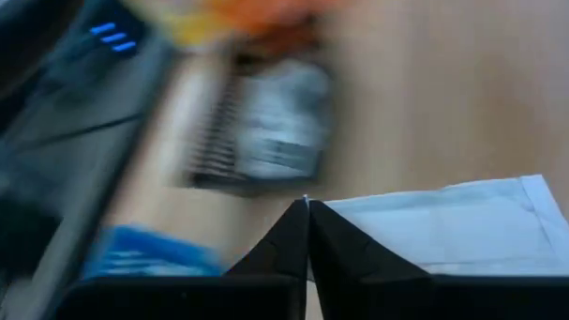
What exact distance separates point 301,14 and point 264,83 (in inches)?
3.51

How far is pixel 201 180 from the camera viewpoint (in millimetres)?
246

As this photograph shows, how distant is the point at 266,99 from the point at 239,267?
226 millimetres

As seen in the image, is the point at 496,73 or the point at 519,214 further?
the point at 496,73

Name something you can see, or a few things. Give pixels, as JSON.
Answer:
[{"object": "flat white packet", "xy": [457, 229]}]

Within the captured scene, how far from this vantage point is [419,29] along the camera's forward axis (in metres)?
0.242

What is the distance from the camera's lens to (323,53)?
0.282m

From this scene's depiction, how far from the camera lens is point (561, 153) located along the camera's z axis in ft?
0.511

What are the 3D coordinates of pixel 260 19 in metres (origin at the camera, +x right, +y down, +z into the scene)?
(-0.024, -0.136, 0.293)

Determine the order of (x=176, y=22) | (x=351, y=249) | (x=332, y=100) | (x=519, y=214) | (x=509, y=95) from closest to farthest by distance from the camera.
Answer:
1. (x=351, y=249)
2. (x=519, y=214)
3. (x=509, y=95)
4. (x=332, y=100)
5. (x=176, y=22)

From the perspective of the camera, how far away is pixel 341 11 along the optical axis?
0.999 ft

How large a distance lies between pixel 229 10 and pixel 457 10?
0.827ft

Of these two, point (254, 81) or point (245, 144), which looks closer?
point (245, 144)

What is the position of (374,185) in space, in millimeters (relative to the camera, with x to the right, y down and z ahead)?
(59, 17, 201)

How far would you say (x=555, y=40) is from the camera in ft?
0.602

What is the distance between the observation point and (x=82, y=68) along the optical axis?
230.9 cm

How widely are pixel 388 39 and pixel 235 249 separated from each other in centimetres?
21.2

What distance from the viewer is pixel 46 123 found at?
2.057 m
